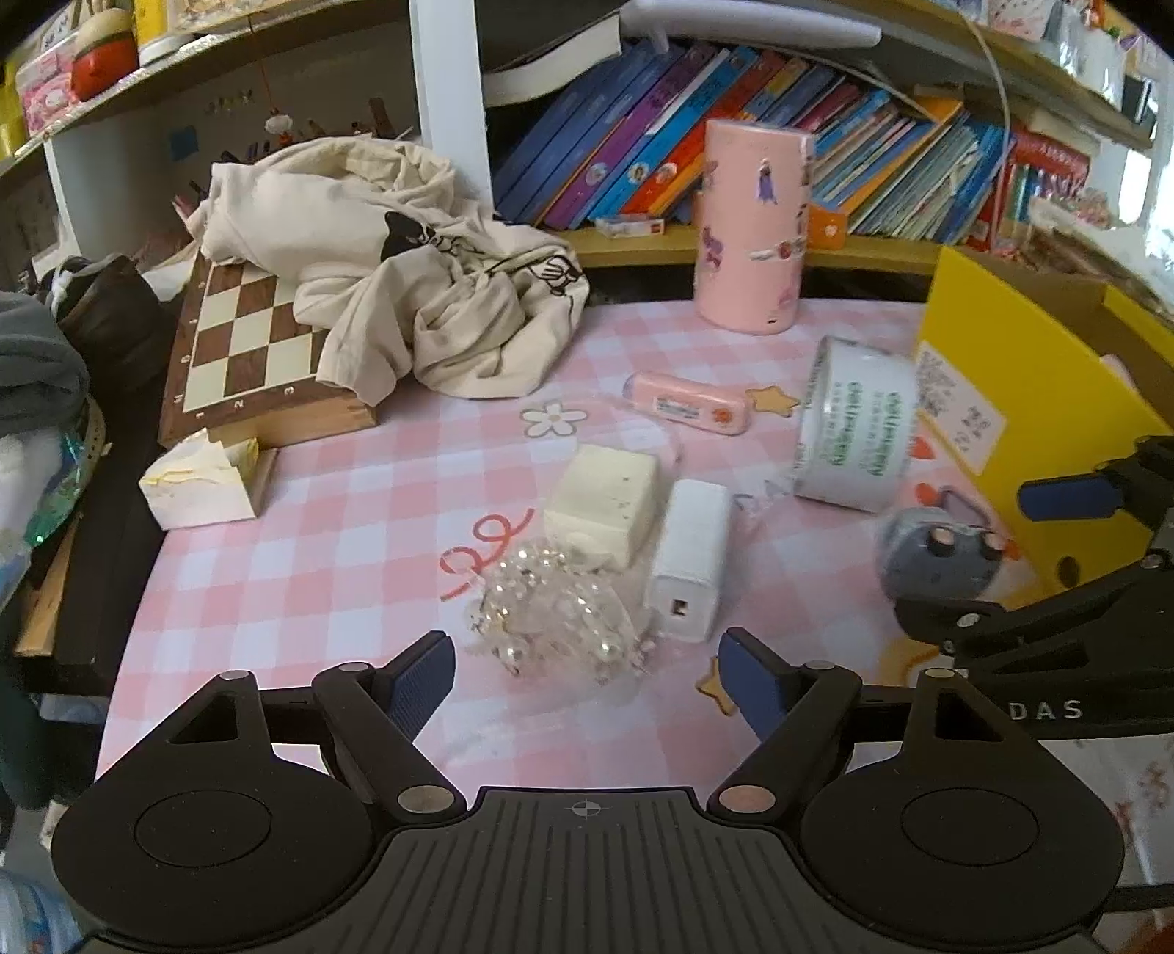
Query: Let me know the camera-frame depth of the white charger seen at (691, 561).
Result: 198 mm or so.
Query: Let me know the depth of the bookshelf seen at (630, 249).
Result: 438 mm or so.
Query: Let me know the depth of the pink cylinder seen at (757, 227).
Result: 346 mm or so.
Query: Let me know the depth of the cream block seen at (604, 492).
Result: 245 mm or so.
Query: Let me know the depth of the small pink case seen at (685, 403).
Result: 312 mm or so.
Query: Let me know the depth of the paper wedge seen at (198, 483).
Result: 256 mm or so.
